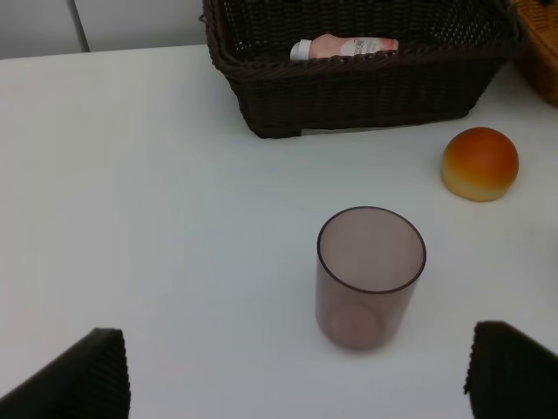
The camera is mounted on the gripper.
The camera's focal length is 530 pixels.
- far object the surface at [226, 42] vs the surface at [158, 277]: The surface at [226, 42]
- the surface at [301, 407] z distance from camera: 365 millimetres
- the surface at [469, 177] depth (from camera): 465 millimetres
